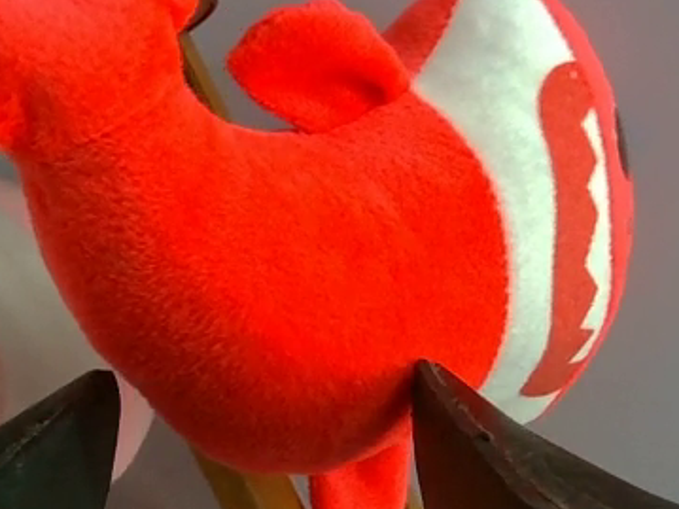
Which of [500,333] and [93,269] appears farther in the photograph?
[500,333]

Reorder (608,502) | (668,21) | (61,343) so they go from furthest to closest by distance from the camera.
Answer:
(668,21) → (61,343) → (608,502)

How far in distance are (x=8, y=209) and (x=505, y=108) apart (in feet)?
0.51

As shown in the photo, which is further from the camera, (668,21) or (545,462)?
(668,21)

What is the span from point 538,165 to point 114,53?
0.322 ft

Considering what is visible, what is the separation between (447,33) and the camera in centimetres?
17.4

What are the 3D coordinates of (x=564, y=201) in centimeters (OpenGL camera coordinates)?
(4.9, 1.1, -16.9)

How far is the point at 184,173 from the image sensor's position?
0.363 ft

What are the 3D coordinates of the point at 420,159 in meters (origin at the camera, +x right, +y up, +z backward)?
(0.016, 0.018, -0.150)

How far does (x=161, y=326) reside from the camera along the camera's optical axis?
11.3cm

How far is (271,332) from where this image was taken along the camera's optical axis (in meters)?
0.12

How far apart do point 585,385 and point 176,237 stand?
21.9cm

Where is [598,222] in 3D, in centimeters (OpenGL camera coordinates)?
(5.9, 0.7, -17.6)

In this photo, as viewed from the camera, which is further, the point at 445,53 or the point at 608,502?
the point at 445,53

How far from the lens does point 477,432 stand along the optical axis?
4.15 inches

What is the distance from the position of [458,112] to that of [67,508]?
0.11 meters

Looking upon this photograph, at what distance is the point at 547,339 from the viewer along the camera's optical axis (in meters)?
0.17

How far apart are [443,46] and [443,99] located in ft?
0.06

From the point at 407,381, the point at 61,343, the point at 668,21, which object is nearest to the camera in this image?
the point at 407,381

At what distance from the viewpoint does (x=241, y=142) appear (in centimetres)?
12.2

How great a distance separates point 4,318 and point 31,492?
0.385ft

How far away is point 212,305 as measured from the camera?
4.52 inches

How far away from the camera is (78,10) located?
0.324ft
